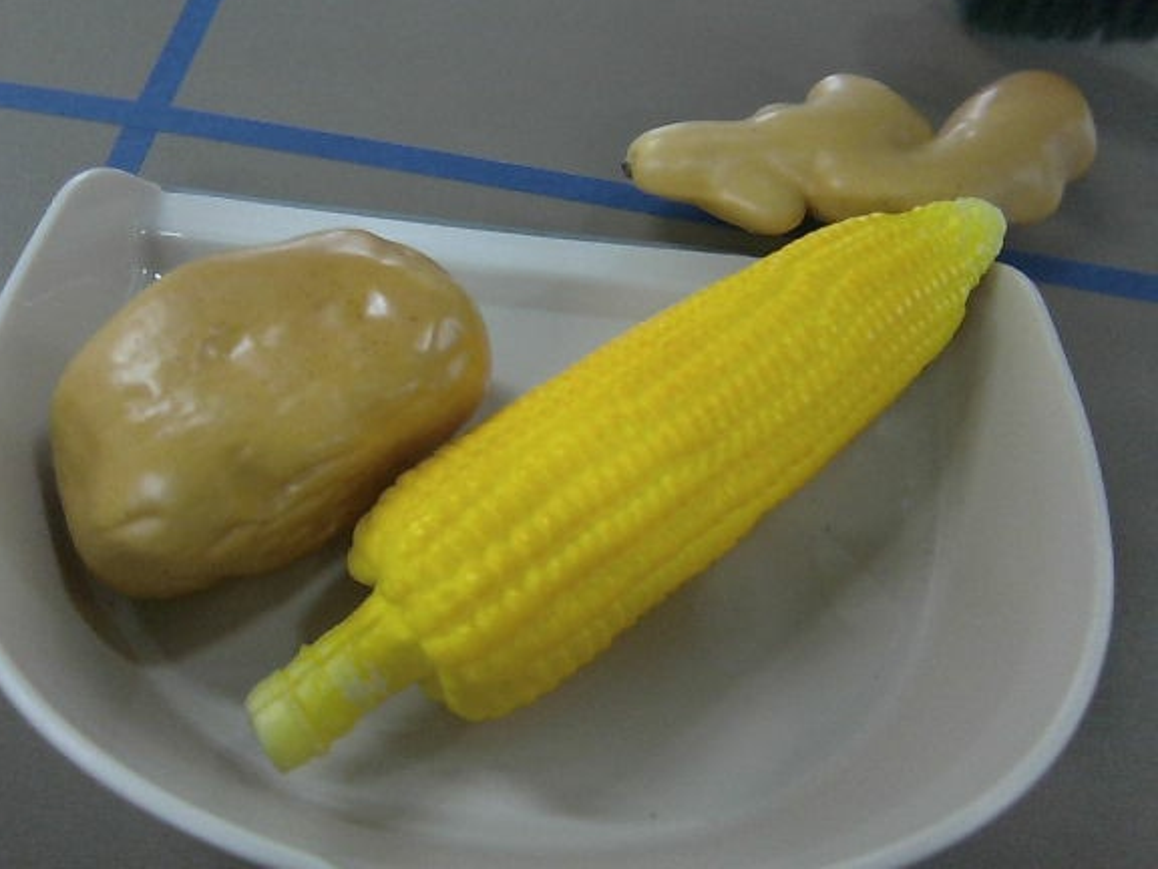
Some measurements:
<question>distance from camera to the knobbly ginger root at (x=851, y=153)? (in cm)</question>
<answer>It's about 25.7 centimetres away.</answer>
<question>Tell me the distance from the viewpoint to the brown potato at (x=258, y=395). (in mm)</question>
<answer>174 millimetres from the camera.</answer>
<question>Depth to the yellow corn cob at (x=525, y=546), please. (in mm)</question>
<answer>That's 166 millimetres.</answer>
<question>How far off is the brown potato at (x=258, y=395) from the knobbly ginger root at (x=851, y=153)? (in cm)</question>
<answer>17.6 centimetres or so.</answer>
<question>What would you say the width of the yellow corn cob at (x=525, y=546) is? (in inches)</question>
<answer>Maybe 1.9 inches.</answer>
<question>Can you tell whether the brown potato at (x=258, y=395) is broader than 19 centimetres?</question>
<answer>No.</answer>
